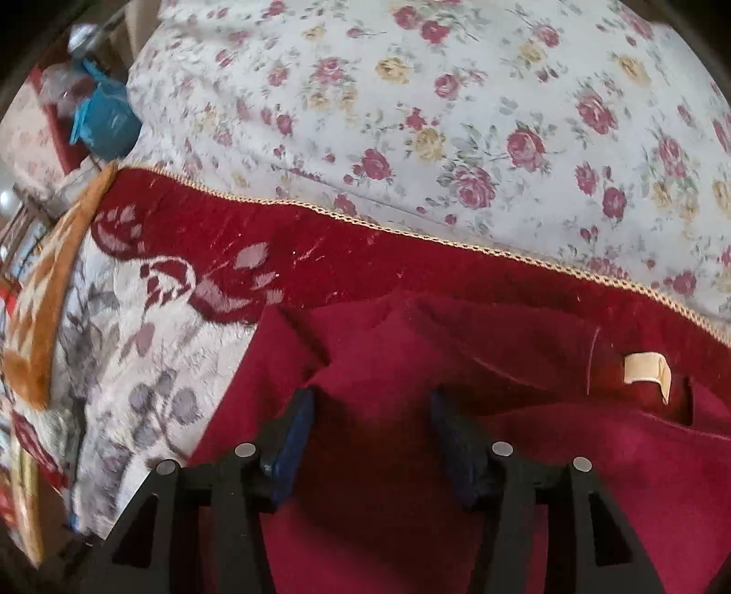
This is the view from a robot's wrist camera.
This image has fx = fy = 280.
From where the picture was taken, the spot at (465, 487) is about 69 mm away.
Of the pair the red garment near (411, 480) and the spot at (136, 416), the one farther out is the spot at (136, 416).
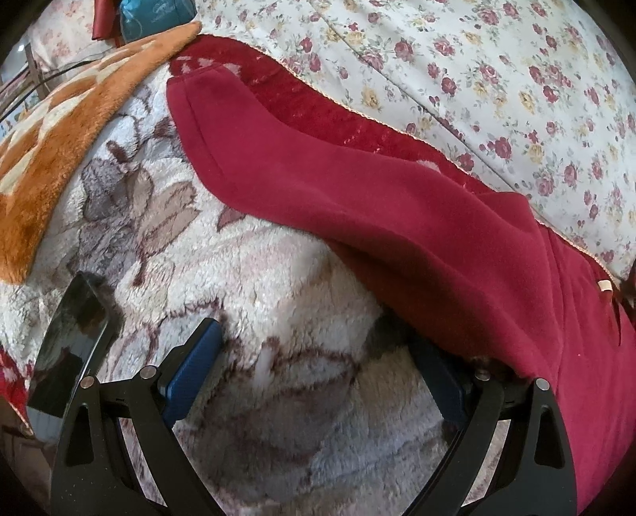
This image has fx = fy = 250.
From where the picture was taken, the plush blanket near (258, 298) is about 123 mm away.
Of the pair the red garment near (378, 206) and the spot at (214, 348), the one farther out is the red garment near (378, 206).
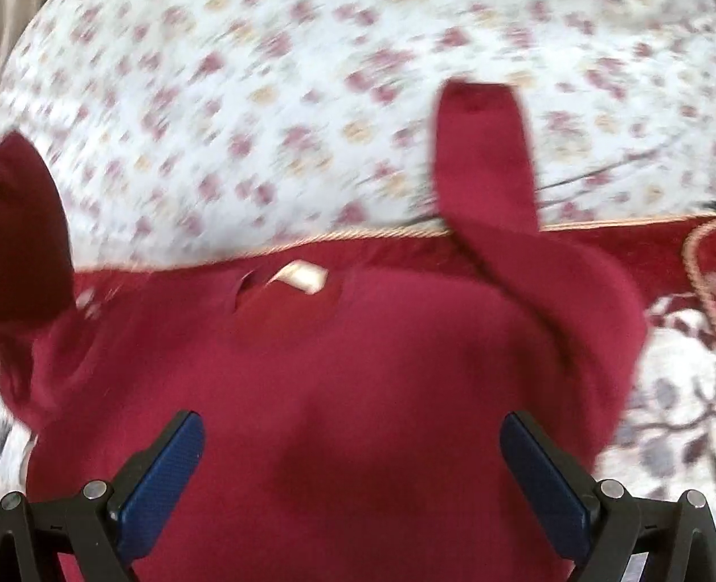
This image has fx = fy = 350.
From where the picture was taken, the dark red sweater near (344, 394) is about 204 mm away.
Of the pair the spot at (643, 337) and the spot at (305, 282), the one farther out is the spot at (305, 282).
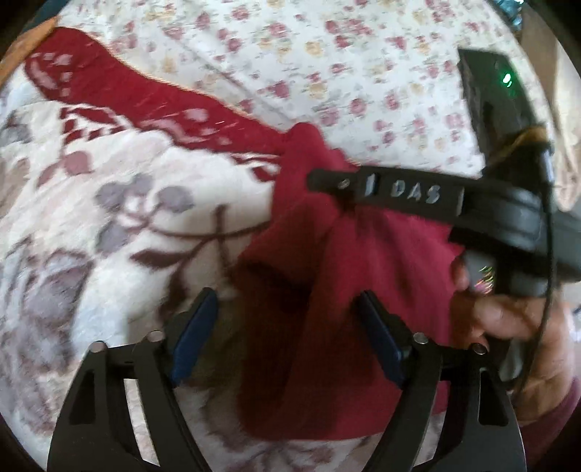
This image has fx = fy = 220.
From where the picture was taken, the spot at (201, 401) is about 88 mm away.
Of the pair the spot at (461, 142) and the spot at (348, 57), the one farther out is the spot at (461, 142).
